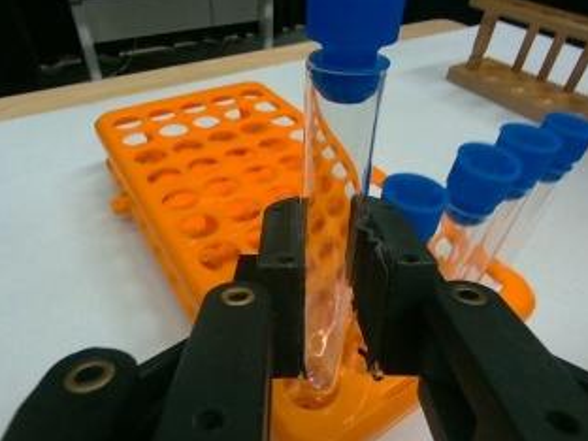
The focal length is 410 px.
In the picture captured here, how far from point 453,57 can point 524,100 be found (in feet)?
0.49

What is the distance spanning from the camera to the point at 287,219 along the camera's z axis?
0.09m

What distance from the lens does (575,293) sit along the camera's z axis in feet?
0.77

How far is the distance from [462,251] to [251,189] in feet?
0.40

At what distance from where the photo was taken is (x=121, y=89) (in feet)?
1.43

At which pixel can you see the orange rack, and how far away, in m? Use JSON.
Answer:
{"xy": [202, 181], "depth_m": 0.217}

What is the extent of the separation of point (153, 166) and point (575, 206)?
291 mm

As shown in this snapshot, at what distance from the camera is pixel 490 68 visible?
1.454 ft

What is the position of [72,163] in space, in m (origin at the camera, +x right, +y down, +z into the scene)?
(-0.166, -0.043, 0.303)

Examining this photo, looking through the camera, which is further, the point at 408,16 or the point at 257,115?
the point at 408,16

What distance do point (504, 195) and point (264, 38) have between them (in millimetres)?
1873

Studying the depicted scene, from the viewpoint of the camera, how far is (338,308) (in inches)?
3.66

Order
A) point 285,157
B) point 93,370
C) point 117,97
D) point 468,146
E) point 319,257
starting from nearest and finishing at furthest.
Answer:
point 93,370, point 319,257, point 468,146, point 285,157, point 117,97

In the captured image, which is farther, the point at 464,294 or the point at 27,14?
the point at 27,14

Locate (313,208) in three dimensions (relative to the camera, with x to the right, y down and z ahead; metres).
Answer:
(0.004, -0.002, 0.082)

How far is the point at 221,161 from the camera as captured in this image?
0.23 m

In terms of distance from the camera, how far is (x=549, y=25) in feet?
1.16

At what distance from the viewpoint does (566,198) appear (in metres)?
0.30
